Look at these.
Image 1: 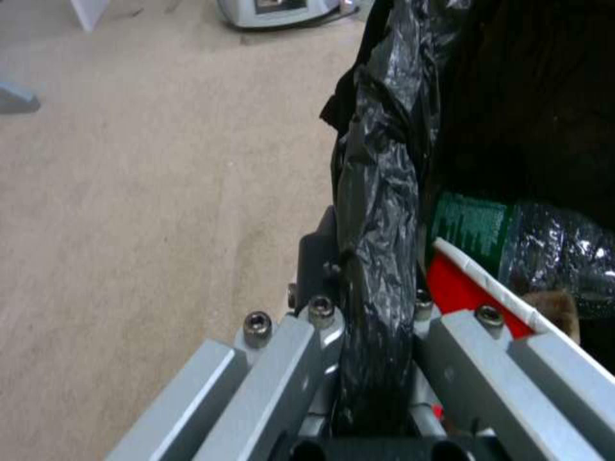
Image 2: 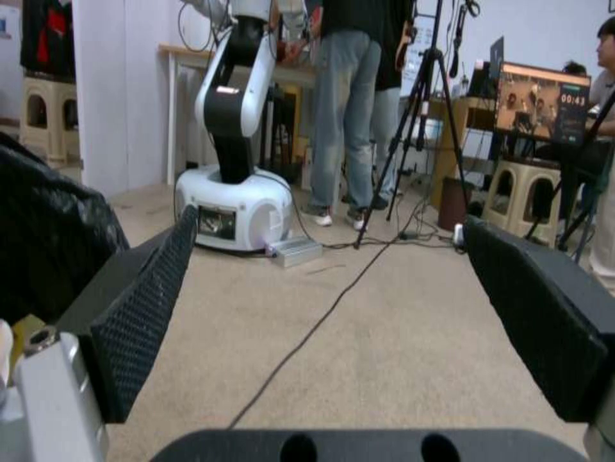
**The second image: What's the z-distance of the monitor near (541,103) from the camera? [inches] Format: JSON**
{"result_in": 69.0}

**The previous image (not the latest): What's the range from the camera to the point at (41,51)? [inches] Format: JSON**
{"result_in": 47.0}

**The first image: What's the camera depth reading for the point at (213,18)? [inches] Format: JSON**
{"result_in": 47.3}

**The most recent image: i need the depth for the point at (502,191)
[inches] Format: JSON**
{"result_in": 80.5}

